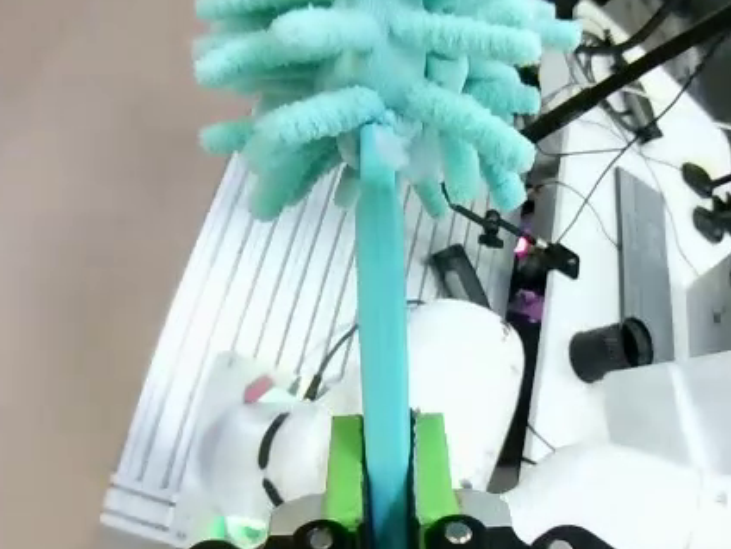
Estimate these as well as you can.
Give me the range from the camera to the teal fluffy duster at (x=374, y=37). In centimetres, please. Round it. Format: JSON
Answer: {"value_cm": 10}
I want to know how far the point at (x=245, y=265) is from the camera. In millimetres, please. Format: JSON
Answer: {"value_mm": 788}
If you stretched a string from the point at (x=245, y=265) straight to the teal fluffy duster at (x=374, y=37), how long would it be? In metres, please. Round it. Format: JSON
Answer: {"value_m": 0.70}
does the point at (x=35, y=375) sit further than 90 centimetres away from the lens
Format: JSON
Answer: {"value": false}
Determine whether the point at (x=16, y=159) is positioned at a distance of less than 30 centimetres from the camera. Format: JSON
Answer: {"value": false}
